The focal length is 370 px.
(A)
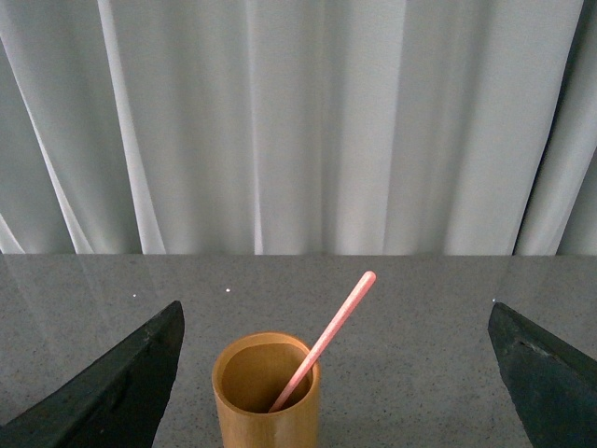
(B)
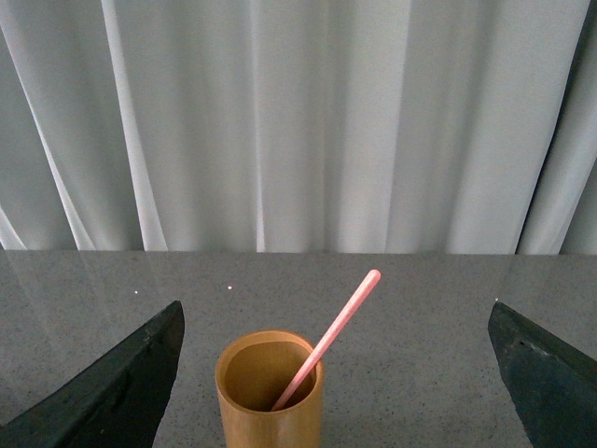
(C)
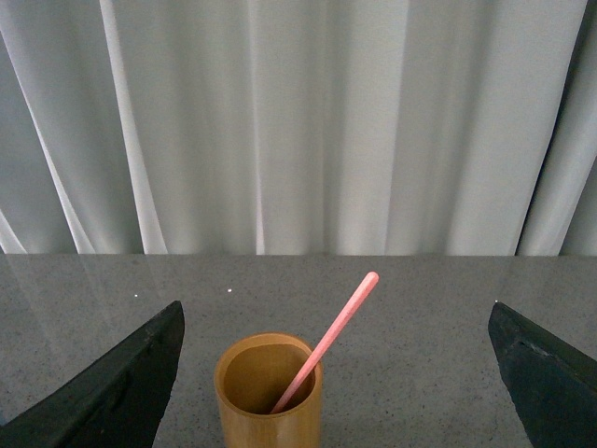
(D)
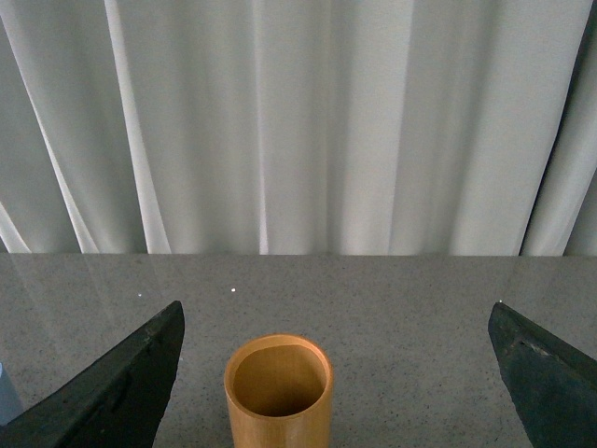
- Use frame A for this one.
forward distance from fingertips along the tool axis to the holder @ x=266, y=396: 13.6 cm
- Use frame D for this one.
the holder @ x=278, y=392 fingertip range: 26.0 cm
